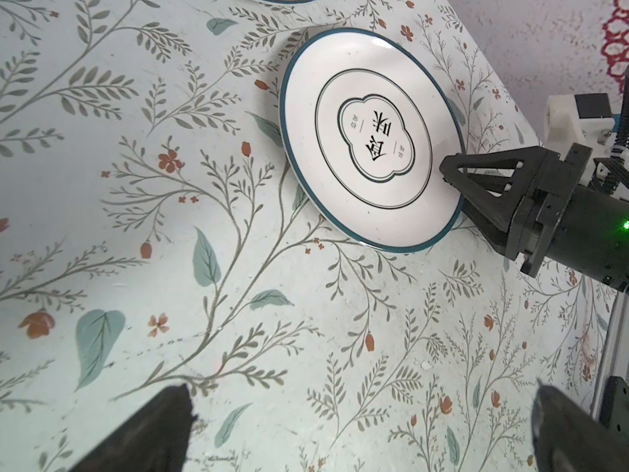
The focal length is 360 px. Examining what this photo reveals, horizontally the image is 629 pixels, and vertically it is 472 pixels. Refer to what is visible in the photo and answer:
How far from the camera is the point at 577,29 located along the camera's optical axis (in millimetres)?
374

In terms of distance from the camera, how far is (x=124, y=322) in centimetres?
20.4

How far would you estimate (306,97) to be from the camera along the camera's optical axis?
10.42 inches

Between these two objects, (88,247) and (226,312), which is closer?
(88,247)

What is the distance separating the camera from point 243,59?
10.29 inches

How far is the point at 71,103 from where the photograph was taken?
0.21 metres

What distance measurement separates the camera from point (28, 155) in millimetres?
200

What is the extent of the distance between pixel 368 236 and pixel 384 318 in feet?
0.19

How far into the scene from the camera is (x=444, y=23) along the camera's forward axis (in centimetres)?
37.7

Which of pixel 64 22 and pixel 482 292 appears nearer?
pixel 64 22

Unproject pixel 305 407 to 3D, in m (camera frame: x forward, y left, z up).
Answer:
(0.232, 0.004, -0.096)

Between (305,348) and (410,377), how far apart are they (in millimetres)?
86

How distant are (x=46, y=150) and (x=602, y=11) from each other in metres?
0.52

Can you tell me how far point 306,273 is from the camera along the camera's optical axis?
24.9cm

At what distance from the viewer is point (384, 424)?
0.25 meters

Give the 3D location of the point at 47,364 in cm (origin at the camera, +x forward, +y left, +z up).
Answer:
(18.9, 12.0, -5.4)

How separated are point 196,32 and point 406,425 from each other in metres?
0.29

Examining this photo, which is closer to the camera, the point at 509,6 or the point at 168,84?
the point at 168,84

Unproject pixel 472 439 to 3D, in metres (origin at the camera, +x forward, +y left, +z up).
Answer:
(0.279, -0.123, -0.146)

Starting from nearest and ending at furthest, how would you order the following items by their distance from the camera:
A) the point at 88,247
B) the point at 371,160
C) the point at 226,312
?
the point at 88,247 → the point at 226,312 → the point at 371,160

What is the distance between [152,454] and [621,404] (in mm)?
462

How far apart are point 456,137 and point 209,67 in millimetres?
218

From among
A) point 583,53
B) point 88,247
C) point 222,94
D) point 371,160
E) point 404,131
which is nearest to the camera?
point 88,247
